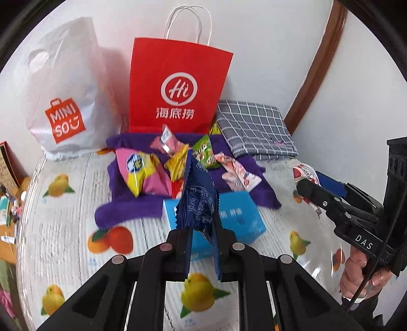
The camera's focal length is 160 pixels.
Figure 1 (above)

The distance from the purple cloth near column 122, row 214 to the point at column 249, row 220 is 20.4 cm.
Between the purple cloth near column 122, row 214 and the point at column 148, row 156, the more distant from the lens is the point at column 148, row 156.
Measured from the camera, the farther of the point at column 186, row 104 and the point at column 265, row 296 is the point at column 186, row 104.
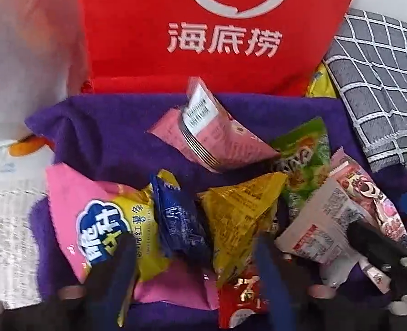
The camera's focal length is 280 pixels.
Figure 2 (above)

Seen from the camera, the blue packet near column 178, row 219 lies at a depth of 15.5 cm.
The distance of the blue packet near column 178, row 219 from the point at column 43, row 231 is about 8.8 cm.
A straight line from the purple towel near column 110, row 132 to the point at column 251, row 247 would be 15.5 cm long.
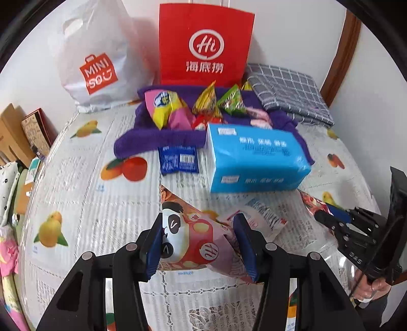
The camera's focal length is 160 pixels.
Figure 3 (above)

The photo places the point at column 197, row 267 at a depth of 8.9 cm.
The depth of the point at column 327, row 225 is 15.5 cm.
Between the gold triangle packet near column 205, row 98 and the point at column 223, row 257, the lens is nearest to the point at column 223, row 257.
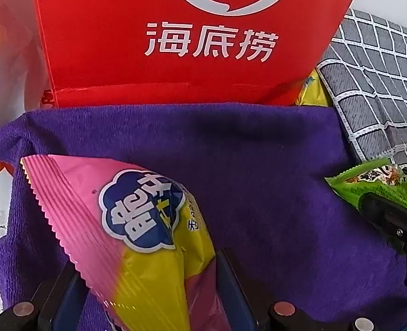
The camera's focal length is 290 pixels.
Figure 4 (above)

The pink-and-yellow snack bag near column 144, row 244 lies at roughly 9.3 cm from the camera.
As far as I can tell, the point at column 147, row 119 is 20.8 cm from the camera.
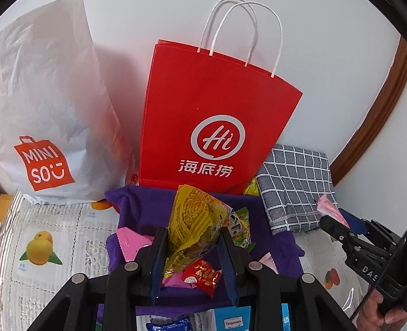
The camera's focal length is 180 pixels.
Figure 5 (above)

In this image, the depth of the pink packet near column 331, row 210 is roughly 17.9 cm.
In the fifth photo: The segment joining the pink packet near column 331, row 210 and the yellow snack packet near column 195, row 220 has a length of 18.6 cm.
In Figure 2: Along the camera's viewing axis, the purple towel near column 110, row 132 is 23.5 cm out.
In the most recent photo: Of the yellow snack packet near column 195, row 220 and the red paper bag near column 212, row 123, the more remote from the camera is the red paper bag.
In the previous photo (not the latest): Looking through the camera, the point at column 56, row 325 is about 6.3 cm away.
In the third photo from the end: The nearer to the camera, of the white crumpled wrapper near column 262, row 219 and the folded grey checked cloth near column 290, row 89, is the white crumpled wrapper.
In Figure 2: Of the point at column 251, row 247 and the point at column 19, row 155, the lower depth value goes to the point at column 251, row 247.
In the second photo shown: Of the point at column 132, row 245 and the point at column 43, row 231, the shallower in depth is the point at column 132, row 245.
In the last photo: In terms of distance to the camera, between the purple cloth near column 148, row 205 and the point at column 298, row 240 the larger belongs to the point at column 298, row 240.
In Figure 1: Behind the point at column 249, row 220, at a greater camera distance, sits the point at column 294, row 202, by 14.2 cm.
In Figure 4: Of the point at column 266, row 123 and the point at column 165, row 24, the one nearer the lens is the point at column 165, row 24.
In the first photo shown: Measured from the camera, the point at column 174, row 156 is 29.4 cm away.
